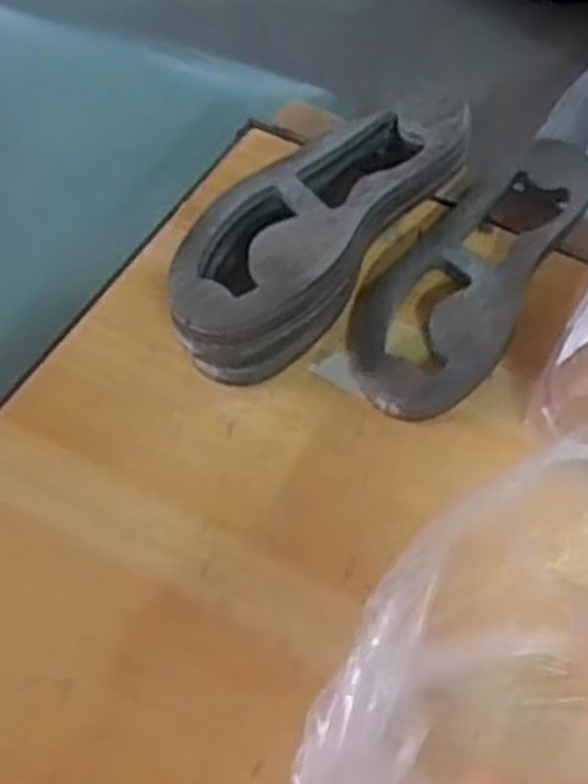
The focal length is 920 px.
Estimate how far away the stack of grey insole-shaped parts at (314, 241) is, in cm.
70.6
